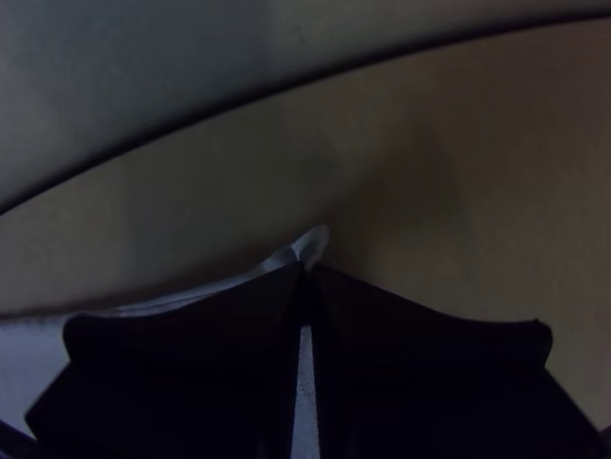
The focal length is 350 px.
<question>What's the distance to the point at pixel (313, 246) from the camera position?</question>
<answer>12.7 cm</answer>
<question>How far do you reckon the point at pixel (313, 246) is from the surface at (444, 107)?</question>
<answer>7.7 cm</answer>
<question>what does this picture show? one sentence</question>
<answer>A dimly lit close-up of a black gripper pinching light-coloured fabric over a tan surface.</answer>
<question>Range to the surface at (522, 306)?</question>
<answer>11.2 cm</answer>
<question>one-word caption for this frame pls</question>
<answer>Gripping</answer>
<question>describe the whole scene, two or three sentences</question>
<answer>Two dark gripper fingers are closed at the bottom of the frame, with a pale piece of fabric pinched between their tips. Behind them is a brownish surface with a curved dark edge, and a greyish area lies beyond that. The lighting is very dim.</answer>
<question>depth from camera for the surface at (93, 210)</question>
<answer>15.0 cm</answer>
